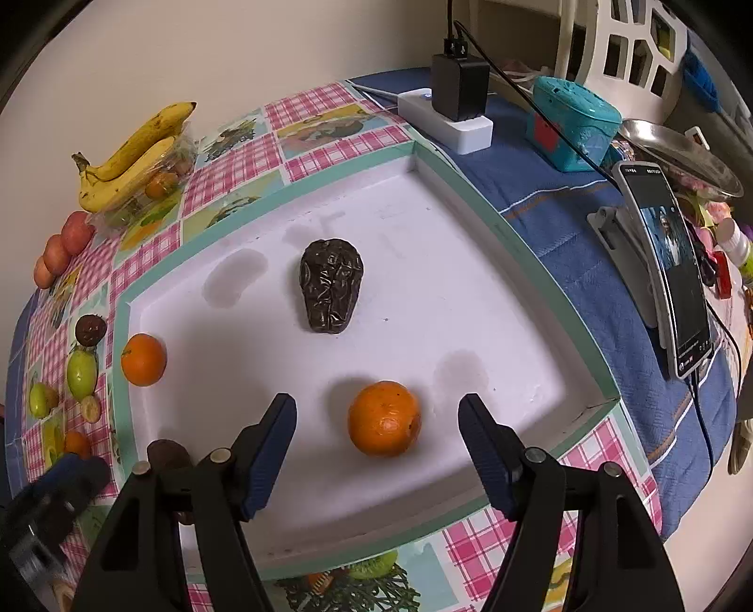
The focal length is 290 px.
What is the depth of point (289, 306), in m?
0.179
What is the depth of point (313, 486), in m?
0.133
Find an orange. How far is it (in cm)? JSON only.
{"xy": [385, 413], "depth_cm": 11.3}
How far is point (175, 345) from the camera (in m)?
0.180
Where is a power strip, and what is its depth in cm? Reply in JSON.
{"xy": [471, 134], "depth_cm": 21.4}
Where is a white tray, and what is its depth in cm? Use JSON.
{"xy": [451, 319], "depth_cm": 16.1}
